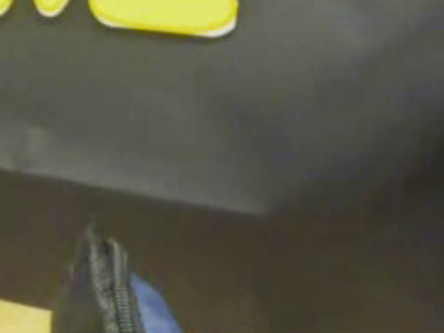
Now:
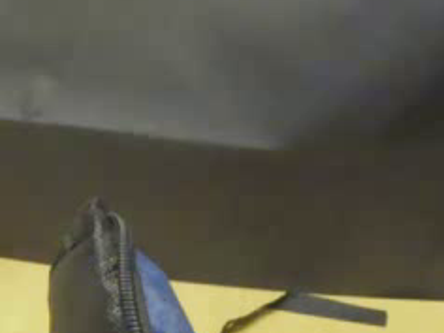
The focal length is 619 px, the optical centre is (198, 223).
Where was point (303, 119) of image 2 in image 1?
[293, 182]
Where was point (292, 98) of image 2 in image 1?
[283, 160]
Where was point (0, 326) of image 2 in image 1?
out of view
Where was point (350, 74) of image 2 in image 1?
[343, 137]
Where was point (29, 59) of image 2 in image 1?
[23, 107]
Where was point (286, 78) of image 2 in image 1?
[278, 139]
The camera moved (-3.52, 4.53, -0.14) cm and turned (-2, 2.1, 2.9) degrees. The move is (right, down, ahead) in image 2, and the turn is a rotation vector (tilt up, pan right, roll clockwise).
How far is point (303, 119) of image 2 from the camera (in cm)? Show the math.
Match in image 1: (293, 182)
Lens distortion: too large to triangulate
Estimated depth: about 58.7 cm
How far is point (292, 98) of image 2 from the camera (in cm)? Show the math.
Match in image 1: (283, 160)
Lens distortion: too large to triangulate
Estimated depth: about 58.1 cm
